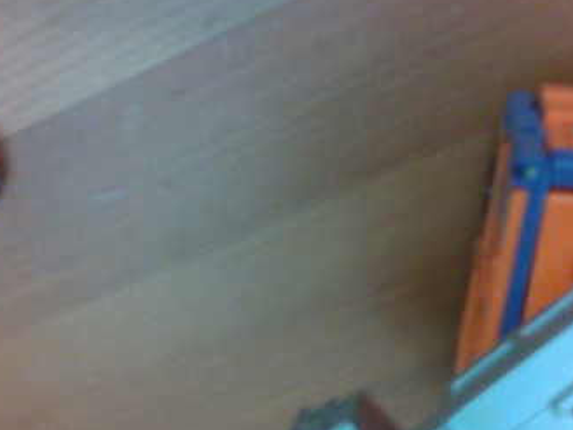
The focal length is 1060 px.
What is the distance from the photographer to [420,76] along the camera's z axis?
22.1cm

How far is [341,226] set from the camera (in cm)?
22.9

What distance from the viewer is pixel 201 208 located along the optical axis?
0.755 feet

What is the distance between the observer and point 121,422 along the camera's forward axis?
242 millimetres

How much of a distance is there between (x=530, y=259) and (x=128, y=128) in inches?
3.93

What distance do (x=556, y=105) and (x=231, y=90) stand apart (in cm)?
7.0

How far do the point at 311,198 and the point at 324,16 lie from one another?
3.8cm

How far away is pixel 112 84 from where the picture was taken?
0.23 m

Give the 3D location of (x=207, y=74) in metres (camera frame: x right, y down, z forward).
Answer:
(-0.017, -0.030, 0.224)

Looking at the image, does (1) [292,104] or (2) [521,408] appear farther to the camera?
(1) [292,104]

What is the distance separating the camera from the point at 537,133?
17.6 cm

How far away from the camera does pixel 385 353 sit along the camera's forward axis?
0.23 metres

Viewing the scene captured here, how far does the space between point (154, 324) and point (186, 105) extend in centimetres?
5.0

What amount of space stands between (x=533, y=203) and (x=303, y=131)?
74mm

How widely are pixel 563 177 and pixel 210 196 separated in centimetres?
9.0

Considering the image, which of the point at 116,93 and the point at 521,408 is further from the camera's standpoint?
the point at 116,93

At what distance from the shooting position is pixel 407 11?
0.22 meters

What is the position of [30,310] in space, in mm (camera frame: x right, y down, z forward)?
(-58, 21, 238)

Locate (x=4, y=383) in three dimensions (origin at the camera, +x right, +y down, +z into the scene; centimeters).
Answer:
(-6.5, 3.9, 24.2)

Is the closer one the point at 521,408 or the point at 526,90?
the point at 521,408

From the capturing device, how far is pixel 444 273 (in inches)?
9.00
